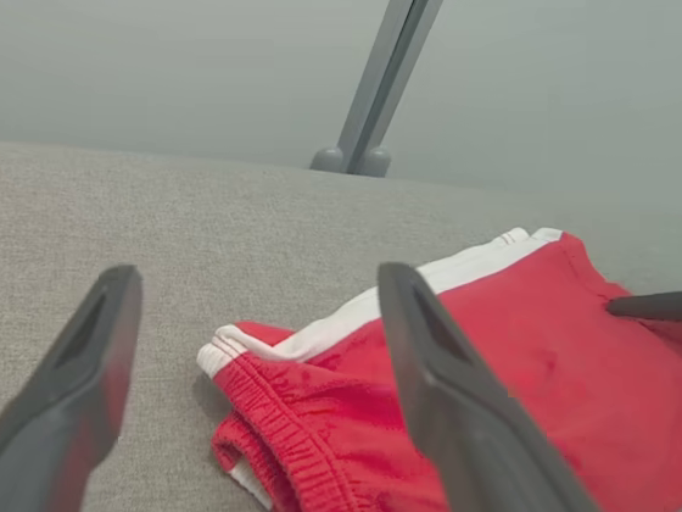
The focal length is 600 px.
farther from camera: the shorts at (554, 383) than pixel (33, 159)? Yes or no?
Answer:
No.
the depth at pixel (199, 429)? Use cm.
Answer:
Approximately 25 cm.
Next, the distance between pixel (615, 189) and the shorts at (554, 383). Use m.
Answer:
~0.81 m
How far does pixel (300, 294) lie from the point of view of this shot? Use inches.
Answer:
Somewhere near 13 in.
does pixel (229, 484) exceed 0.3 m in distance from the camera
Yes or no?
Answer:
No.
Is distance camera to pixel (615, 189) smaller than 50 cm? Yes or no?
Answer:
No.
